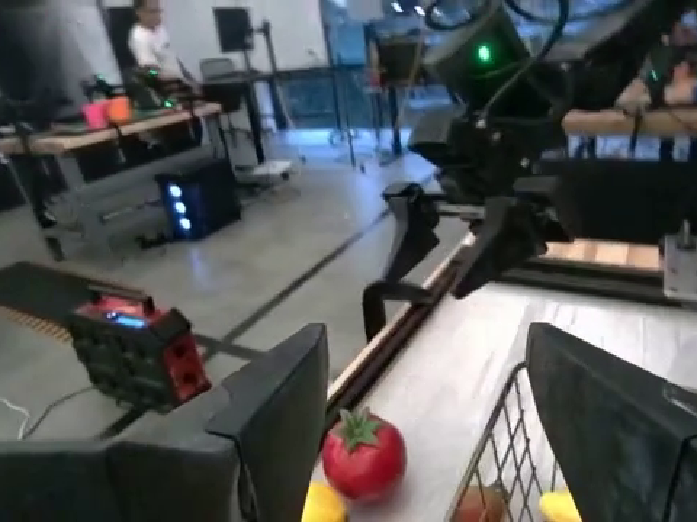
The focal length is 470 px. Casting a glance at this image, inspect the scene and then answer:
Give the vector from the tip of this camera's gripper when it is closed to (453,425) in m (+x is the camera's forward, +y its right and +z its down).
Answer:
(0.347, 0.086, 0.142)

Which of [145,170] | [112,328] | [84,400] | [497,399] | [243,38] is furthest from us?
[243,38]

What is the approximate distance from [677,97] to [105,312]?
2246 millimetres

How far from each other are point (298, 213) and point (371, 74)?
1.814m

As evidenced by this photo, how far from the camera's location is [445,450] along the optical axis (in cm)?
42.9

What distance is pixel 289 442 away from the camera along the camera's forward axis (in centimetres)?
7.8

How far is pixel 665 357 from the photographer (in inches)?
19.26

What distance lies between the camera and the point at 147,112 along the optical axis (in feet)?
11.074

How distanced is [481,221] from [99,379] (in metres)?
1.917

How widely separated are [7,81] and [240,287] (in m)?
2.412

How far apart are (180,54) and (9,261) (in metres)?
2.332

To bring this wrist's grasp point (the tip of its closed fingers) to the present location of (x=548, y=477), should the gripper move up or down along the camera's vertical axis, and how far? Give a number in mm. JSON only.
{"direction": "down", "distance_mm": 165}

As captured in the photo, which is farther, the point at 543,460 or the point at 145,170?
the point at 145,170

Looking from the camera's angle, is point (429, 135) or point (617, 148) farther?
point (617, 148)

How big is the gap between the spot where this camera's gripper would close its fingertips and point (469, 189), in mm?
300

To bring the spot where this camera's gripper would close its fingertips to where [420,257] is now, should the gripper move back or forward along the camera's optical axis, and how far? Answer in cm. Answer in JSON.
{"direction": "forward", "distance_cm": 31.0}

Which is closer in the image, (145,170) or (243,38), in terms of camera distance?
(145,170)

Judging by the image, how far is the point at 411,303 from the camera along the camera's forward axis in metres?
0.640

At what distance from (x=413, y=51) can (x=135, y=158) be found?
2.555 m

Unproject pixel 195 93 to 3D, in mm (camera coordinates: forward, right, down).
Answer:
(3785, -1191, -1315)

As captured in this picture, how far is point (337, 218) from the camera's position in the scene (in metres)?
3.533

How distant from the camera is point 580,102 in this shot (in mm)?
394

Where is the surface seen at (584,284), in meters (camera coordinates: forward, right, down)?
(0.626, 0.327, 0.033)

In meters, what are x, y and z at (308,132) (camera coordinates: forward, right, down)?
(5.578, -0.455, -1.505)

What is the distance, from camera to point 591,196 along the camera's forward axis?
1.616m

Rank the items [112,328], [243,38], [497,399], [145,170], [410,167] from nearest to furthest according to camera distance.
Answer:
[497,399]
[112,328]
[145,170]
[243,38]
[410,167]

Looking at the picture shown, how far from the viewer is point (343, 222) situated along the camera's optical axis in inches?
134.49
